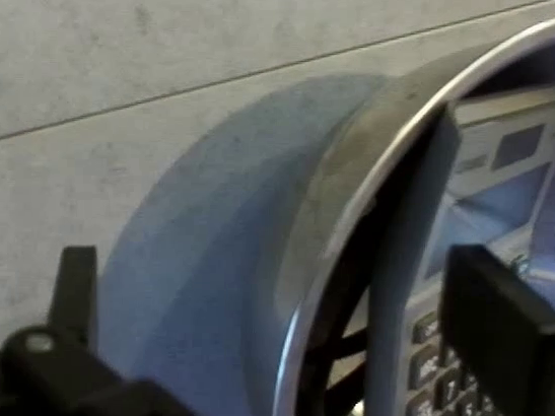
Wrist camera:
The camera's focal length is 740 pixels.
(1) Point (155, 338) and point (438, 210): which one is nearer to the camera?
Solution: point (438, 210)
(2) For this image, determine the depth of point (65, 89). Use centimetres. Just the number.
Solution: 21.4
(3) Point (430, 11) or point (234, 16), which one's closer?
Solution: point (234, 16)
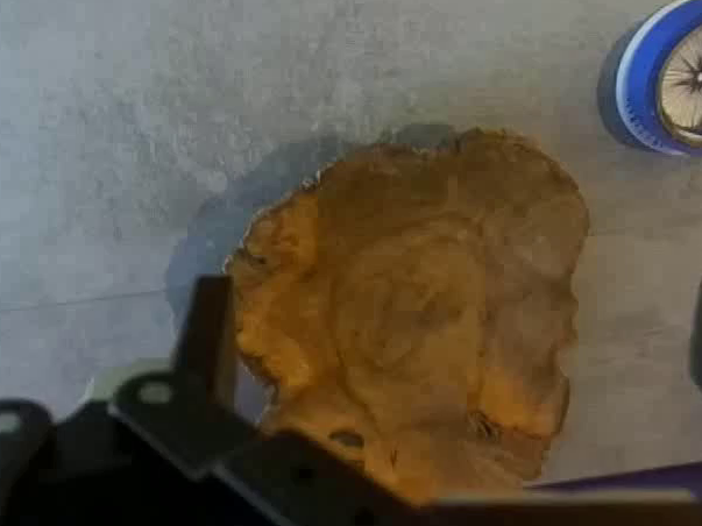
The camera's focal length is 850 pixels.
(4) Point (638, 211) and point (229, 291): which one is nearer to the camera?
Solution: point (229, 291)
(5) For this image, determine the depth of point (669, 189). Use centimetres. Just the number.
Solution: 58.3
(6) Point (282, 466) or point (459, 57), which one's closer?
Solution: point (282, 466)
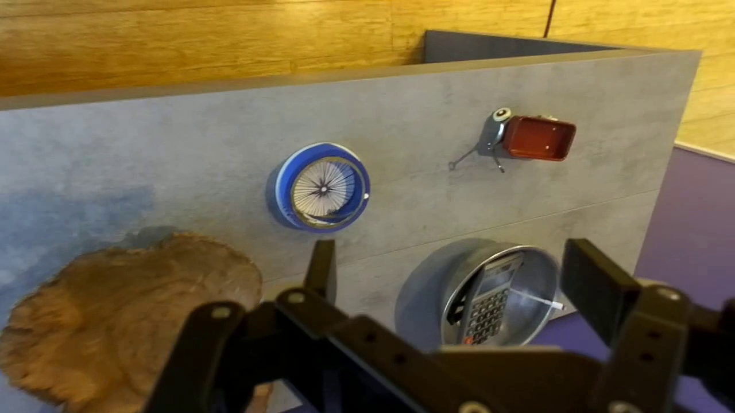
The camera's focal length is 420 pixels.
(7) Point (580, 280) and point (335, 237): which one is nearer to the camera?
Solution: point (580, 280)
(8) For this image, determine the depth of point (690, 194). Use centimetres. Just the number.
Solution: 105.9
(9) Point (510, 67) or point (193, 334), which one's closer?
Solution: point (193, 334)
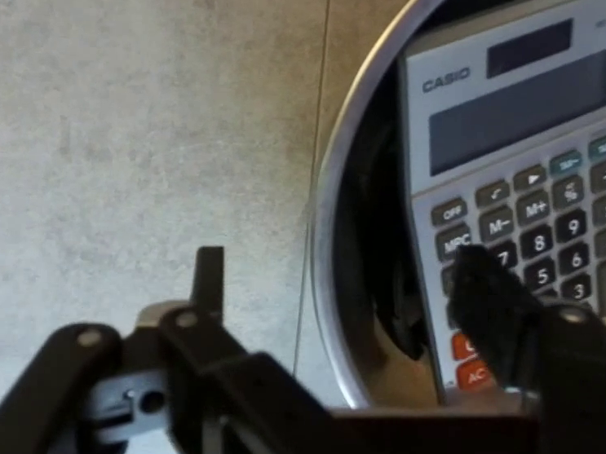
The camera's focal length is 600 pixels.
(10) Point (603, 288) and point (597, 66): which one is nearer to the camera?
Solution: point (597, 66)
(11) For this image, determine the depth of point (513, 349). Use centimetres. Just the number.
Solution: 14.0
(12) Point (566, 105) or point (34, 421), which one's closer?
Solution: point (34, 421)
